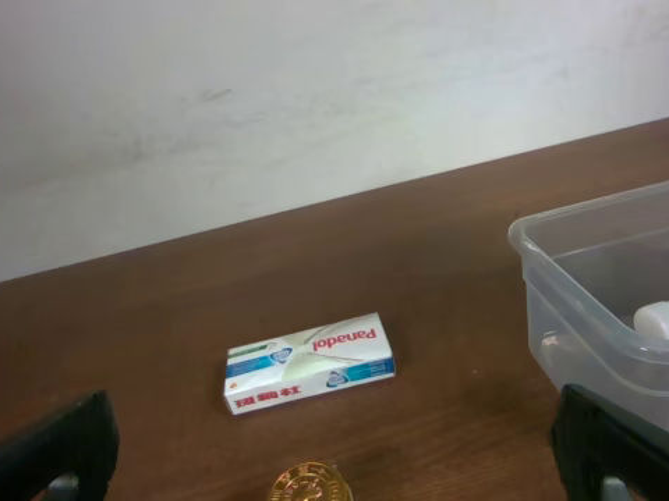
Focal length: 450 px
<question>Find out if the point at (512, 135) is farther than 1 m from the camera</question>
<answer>no</answer>
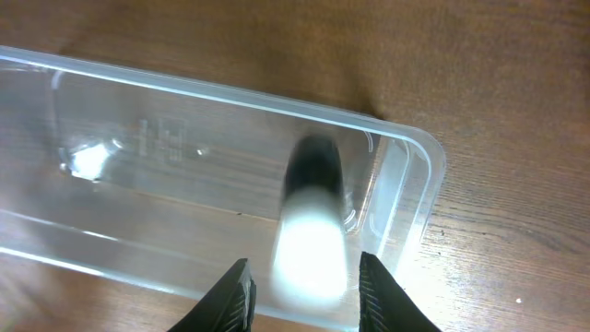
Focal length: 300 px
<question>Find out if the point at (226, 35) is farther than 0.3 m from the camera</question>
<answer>no</answer>
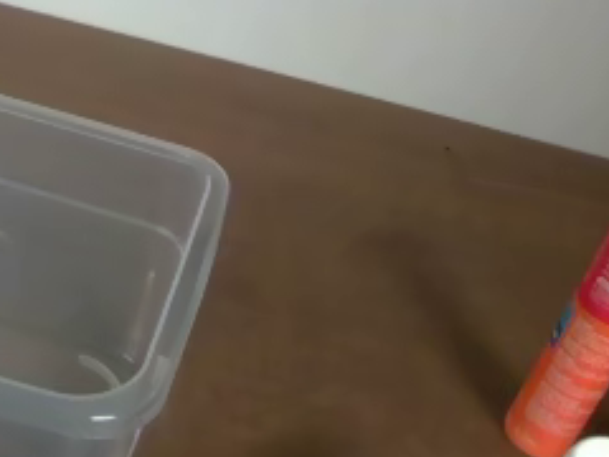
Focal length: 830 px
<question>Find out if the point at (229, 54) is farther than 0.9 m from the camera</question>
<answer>no</answer>
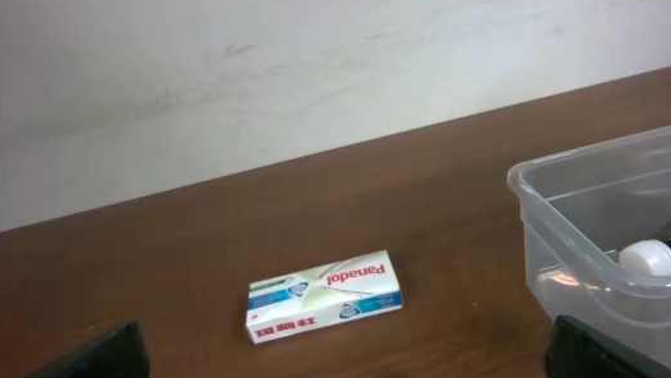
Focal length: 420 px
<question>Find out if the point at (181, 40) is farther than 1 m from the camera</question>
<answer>no</answer>
